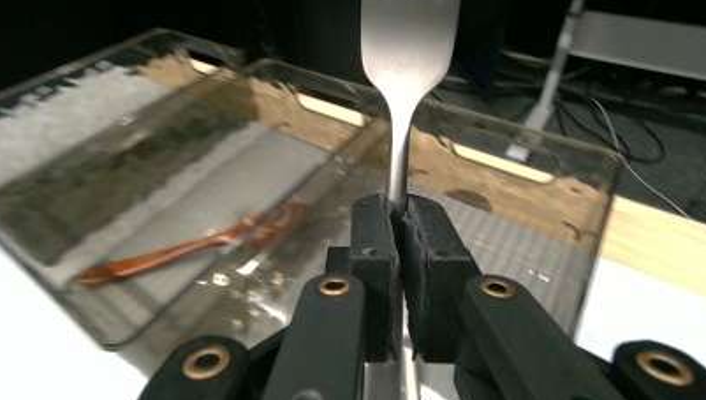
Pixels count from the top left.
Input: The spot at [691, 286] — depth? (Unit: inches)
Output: Around 10.2 in.
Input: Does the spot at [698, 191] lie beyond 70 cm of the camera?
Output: Yes.
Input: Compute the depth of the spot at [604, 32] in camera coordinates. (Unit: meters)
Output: Around 1.266 m.
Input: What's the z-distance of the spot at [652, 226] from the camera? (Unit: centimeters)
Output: Approximately 26.5 cm.
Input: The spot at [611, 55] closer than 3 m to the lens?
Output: Yes.
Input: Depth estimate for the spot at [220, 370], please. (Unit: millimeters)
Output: I'd estimate 54 mm.
